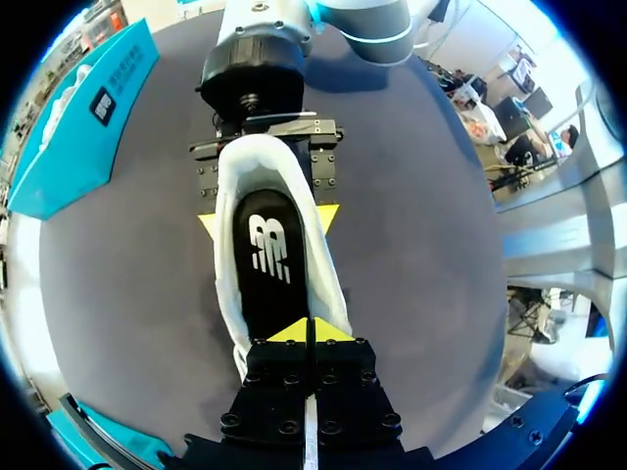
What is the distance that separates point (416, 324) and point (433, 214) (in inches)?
5.72

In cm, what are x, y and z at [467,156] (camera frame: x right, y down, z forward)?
(28.8, -15.5, 28.0)

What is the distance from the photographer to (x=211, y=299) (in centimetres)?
19.1

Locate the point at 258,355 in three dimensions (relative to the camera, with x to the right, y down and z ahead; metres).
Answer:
(-0.023, 0.050, 0.078)

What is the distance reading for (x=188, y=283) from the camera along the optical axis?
0.19 m

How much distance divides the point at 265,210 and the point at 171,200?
0.13 m

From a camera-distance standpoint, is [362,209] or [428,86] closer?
[362,209]

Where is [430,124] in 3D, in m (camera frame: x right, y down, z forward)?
(0.205, -0.199, 0.275)

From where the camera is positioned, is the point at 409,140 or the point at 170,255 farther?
the point at 409,140

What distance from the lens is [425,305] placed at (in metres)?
0.22

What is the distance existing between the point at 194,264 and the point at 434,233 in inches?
11.52

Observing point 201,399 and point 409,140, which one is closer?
point 201,399

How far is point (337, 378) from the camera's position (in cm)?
6.6

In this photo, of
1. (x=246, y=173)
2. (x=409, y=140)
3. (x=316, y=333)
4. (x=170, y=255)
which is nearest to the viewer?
(x=316, y=333)

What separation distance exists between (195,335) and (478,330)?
404 millimetres

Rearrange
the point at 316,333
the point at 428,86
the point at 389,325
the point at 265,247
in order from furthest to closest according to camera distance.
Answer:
the point at 428,86, the point at 389,325, the point at 265,247, the point at 316,333

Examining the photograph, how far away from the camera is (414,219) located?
0.782ft

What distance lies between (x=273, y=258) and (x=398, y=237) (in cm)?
14.9

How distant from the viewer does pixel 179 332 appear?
179 mm

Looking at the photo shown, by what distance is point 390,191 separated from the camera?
0.24 m

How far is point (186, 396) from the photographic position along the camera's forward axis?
0.16 metres

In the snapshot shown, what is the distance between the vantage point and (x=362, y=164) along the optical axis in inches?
9.42

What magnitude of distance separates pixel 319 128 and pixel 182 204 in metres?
0.17
